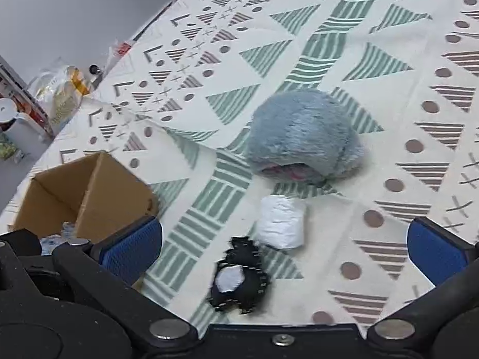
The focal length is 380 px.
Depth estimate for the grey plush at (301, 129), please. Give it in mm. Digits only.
298
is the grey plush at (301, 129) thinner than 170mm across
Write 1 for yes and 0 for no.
1
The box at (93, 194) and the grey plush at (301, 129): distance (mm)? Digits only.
204
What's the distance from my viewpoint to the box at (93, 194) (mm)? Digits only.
325
